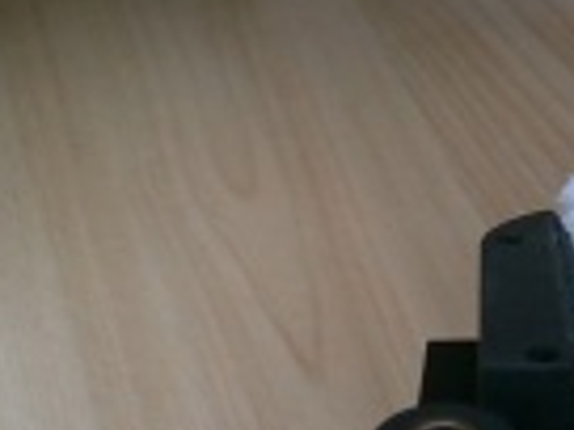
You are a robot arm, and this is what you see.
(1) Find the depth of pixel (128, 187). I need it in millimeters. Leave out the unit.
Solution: 227
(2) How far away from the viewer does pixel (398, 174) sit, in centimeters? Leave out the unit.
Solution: 22.2
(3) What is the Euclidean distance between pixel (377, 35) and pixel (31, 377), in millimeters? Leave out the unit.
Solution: 121
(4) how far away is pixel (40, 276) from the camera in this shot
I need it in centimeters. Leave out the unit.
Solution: 21.5
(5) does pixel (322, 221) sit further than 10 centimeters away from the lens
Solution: Yes
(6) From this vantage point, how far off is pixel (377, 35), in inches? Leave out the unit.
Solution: 9.8
